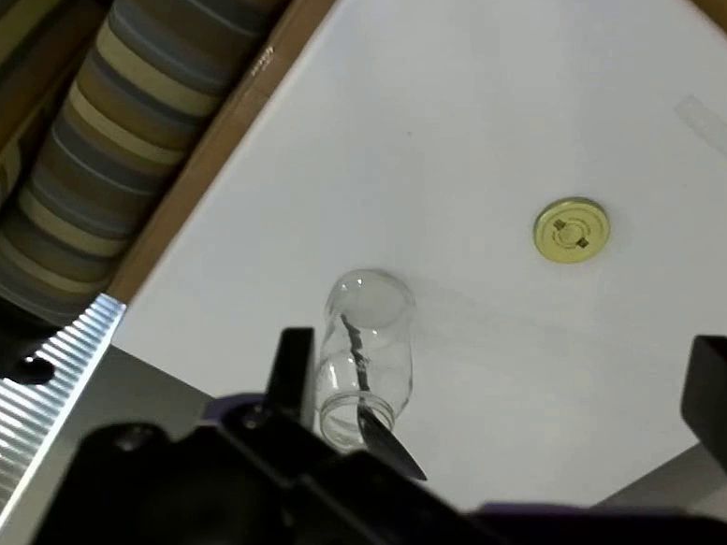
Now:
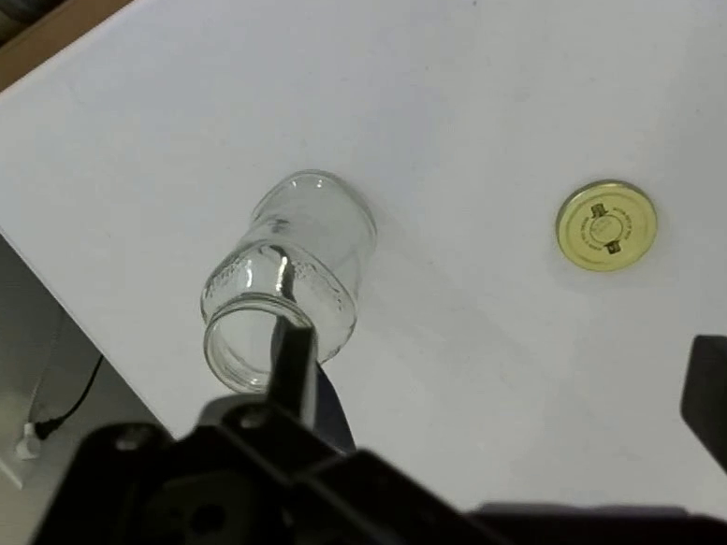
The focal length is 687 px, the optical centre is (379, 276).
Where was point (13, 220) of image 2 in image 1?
[176, 368]
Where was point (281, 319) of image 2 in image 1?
[361, 406]
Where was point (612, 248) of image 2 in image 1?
[582, 243]
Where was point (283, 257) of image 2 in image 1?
[352, 359]
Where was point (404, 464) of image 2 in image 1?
[507, 430]
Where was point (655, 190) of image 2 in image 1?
[594, 194]
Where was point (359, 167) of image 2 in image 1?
[381, 257]
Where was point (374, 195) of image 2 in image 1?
[400, 270]
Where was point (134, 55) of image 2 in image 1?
[207, 245]
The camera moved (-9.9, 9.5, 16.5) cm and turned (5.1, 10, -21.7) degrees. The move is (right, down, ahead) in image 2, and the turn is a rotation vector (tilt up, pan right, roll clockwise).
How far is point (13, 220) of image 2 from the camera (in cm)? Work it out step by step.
Match in image 1: (176, 368)
Lens distortion: small
With the camera's turn undone = (176, 368) rotated by (-5.1, -10, 21.7) degrees = (2, 326)
Shift in y = 326 - 220 = 106 px
Pixels from centre = 326 - 276 = 50 px
Depth = (focal length * move down - pixels from centre * move ahead) / shift = (687 * 9.5 - 50 * 16.5) / 106 = (6526.5 - 825) / 106 = 5701.5 / 106 = 53.8 cm
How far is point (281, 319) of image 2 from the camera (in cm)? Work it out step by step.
Match in image 1: (361, 406)
Lens distortion: small
With the camera's turn undone = (361, 406) rotated by (-5.1, -10, 21.7) degrees = (179, 434)
Shift in y = 434 - 319 = 115 px
Pixels from centre = 434 - 276 = 158 px
Depth = (focal length * move down - pixels from centre * move ahead) / shift = (687 * 9.5 - 158 * 16.5) / 115 = (6526.5 - 2607) / 115 = 3919.5 / 115 = 34.1 cm
